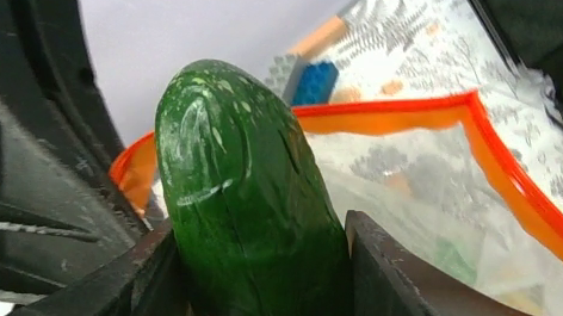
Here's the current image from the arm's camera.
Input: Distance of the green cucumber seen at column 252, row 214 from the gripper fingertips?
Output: Something like 4.1 cm.
